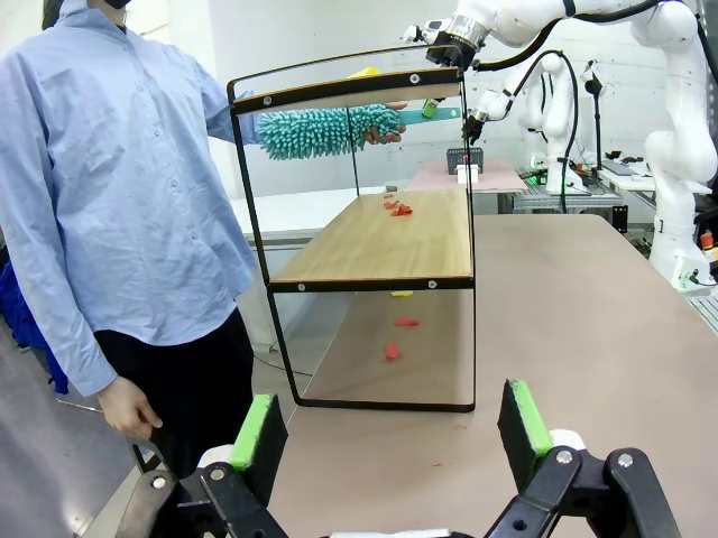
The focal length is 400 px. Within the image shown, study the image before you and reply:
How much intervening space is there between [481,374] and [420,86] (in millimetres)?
333

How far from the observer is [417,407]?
1.405 feet

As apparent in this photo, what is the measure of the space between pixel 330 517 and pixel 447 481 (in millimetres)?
109

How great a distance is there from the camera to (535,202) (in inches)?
70.40

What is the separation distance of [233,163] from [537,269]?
1.609 m

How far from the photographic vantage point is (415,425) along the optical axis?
16.10 inches

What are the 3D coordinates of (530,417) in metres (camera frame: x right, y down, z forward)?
(0.050, 0.040, 0.114)

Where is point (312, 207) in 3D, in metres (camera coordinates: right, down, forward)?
(-0.203, -0.301, 1.462)

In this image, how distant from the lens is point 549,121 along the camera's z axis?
5.559ft

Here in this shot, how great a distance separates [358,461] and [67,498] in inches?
64.96

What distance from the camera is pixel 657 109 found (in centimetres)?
262.2

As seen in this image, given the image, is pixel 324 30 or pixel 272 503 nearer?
pixel 272 503

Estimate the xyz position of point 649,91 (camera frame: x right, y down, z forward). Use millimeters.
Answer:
(2419, -1703, 2578)

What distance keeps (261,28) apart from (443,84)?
7.736 feet

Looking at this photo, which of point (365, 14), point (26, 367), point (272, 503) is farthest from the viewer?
point (365, 14)

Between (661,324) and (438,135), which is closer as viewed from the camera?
(661,324)

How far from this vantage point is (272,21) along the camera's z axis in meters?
2.156

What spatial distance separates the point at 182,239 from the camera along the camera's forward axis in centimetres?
58.2

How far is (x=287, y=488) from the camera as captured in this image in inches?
13.69

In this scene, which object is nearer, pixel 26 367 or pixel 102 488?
pixel 102 488

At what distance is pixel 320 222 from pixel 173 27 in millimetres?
1431

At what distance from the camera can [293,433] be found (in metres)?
0.419

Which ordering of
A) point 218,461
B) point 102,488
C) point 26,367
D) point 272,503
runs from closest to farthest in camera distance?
point 218,461, point 272,503, point 102,488, point 26,367
